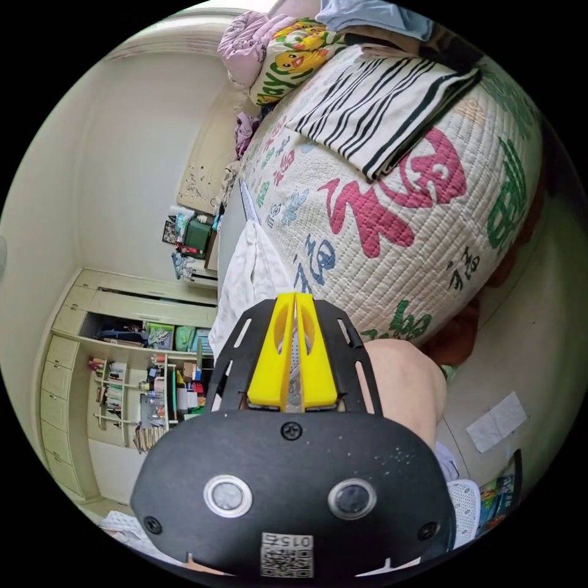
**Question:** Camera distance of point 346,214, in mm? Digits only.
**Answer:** 206

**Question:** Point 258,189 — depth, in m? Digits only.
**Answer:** 0.607

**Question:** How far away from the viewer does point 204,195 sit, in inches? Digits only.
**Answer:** 74.2

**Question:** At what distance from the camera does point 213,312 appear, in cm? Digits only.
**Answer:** 280.8

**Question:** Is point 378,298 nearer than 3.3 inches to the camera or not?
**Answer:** No.

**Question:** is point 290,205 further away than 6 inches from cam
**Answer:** Yes.

